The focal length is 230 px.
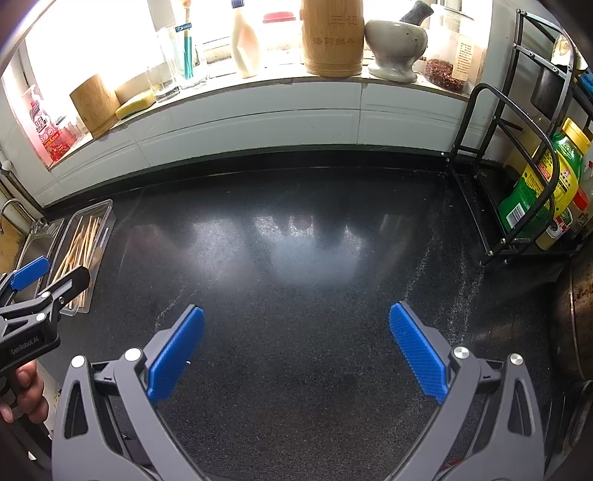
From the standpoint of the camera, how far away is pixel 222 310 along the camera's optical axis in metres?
0.28

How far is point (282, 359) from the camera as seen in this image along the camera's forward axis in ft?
0.81

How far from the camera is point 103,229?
0.35m

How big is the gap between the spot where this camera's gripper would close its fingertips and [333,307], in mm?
160

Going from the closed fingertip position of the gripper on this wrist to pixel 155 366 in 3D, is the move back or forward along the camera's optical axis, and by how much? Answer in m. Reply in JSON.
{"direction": "back", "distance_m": 0.069}

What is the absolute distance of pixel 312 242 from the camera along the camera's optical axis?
0.33m

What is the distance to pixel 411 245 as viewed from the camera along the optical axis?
312 millimetres

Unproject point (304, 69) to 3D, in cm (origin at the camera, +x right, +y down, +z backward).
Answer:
(1.0, -28.7, -29.6)

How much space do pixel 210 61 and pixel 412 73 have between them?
346 mm

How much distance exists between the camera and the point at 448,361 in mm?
61

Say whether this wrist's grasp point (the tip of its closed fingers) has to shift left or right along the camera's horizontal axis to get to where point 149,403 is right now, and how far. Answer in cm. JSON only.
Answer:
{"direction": "left", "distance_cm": 4.4}

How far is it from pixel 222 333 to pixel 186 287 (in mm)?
93

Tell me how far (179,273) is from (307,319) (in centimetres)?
20.5

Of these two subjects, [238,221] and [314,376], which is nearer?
[314,376]

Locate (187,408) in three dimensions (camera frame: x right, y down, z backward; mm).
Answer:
(-144, 216, -211)

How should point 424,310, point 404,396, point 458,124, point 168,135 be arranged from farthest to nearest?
1. point 168,135
2. point 458,124
3. point 424,310
4. point 404,396

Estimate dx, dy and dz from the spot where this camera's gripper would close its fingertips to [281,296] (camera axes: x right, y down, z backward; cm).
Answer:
(-2.2, 3.3, -16.0)

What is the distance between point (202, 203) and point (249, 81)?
232 millimetres

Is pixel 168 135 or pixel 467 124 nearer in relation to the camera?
pixel 467 124

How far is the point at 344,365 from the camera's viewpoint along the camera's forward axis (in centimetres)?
23.7

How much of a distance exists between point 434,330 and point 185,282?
32.4 centimetres

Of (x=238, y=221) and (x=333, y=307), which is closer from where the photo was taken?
(x=333, y=307)

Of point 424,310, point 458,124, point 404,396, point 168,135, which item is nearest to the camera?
point 404,396

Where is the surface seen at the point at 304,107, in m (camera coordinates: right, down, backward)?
(0.010, -0.221, -0.325)

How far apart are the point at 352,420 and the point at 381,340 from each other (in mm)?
107

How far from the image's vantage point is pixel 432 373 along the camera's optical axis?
0.06 metres

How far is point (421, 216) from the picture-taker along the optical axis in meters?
0.34
